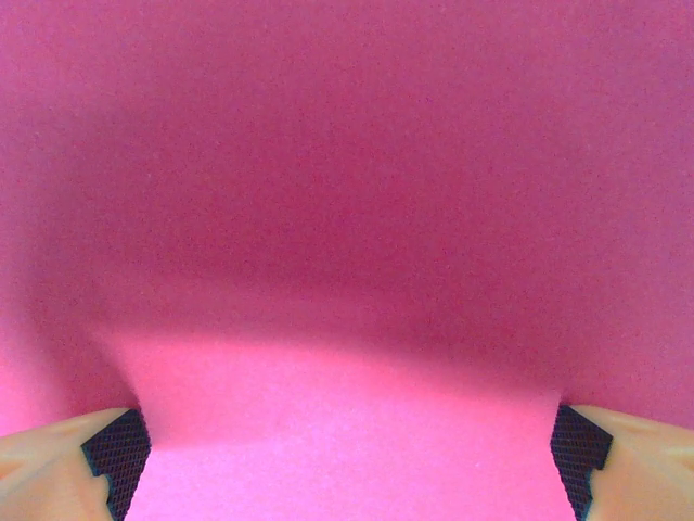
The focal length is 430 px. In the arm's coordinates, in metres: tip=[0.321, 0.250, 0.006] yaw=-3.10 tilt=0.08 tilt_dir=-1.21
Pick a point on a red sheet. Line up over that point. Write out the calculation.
Red sheet: at (347, 195)
Going straight down, the gripper lands at: (350, 426)
Error right in the image ≈ 0.000 m
Error up in the image ≈ 0.052 m
Image right, in the arm's axes = (cos(yaw), sin(yaw)) = (cos(-3.10), sin(-3.10)) = (-0.999, -0.042)
Image up, in the arm's axes = (-sin(yaw), cos(yaw)) = (0.042, -0.999)
Move = error right × image right + error up × image up = 0.000 × (-0.999, -0.042) + 0.052 × (0.042, -0.999) = (0.002, -0.052) m
New position = tip + move = (0.321, 0.250) + (0.002, -0.052) = (0.323, 0.198) m
Distance to move = √(0.002² + (-0.052)²) = 0.052 m
Lined up already (within 0.02 m)? 0.052 ≥ 0.02, so no
